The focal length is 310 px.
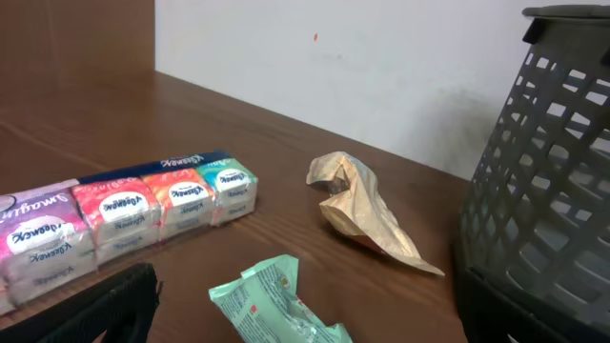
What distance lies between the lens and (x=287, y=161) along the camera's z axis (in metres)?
0.500

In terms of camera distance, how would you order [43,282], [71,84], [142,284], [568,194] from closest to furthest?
[142,284] < [568,194] < [43,282] < [71,84]

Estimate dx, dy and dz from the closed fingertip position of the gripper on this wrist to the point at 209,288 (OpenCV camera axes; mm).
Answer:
(-87, 71, 183)

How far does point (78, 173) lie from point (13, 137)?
118 millimetres

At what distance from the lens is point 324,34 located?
0.561 m

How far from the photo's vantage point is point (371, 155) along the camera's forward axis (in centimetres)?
58.8

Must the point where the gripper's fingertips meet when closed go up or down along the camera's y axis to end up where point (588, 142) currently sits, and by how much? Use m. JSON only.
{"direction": "up", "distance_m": 0.052}

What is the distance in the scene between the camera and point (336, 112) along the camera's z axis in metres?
0.620

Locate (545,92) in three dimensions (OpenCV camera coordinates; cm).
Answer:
(19.8, -6.6, 25.4)

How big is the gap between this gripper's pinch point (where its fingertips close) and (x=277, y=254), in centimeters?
24.3

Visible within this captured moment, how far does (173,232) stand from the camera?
30.0cm

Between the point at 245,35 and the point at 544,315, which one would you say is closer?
the point at 544,315

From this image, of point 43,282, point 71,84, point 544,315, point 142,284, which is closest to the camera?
point 544,315

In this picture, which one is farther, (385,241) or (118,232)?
(385,241)

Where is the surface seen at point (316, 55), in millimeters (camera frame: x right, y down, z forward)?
(18, -219, 582)

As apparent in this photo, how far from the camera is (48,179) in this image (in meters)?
0.345

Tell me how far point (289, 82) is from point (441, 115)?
29.7 centimetres

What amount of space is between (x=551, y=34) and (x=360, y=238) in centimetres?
26.1

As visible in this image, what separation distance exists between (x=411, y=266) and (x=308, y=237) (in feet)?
0.411

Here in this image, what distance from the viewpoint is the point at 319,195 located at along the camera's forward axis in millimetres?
439

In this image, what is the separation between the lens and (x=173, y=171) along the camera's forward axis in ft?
1.037

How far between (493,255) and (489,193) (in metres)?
0.074

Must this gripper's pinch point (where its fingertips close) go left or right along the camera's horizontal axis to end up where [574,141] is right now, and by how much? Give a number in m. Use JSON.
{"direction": "right", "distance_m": 0.177}

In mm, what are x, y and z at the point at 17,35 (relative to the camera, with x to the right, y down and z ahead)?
(-416, -196, 442)

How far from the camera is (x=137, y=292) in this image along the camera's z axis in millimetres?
84

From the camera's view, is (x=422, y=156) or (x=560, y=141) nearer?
(x=560, y=141)

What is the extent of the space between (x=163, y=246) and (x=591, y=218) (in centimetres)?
34.0
